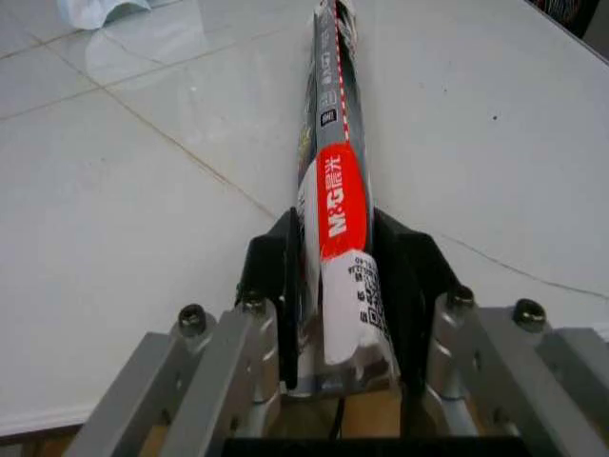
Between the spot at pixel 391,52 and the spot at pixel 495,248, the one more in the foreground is the spot at pixel 495,248.
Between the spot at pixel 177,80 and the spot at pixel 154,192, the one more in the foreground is the spot at pixel 154,192.
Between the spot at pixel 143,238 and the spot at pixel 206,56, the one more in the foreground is the spot at pixel 143,238.
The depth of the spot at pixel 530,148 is 16.0 cm.
